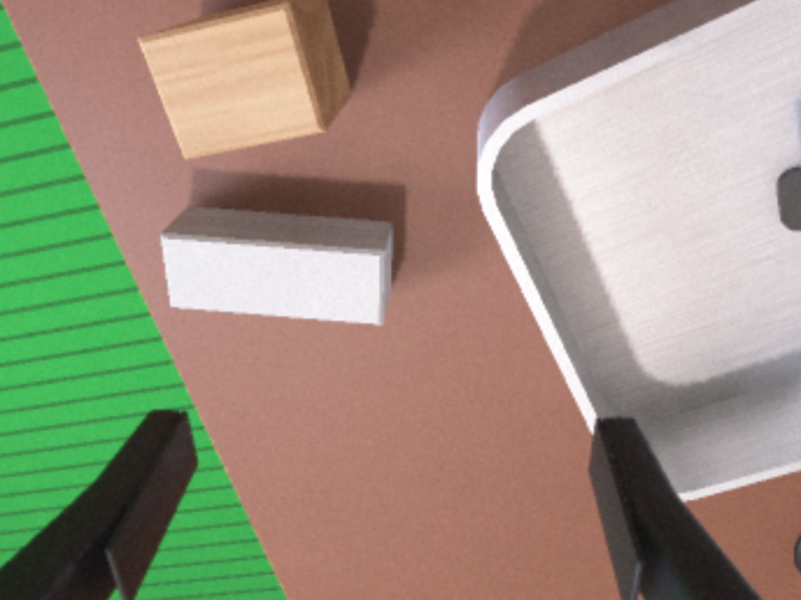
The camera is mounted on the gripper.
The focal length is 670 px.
the block at (250,75) range from camera (inches): 7
L/R of the block at (250,75) w.r.t. gripper: left
wrist frame vert delta from the gripper's centerline to the block at (250,75) (inches; use signs: + is up): 2
end effector to the block at (280,263) axial (inches): 5
in-plane offset from the gripper's centerline to the point at (78,87) (inches; count right and up as positive): [-5, 1]
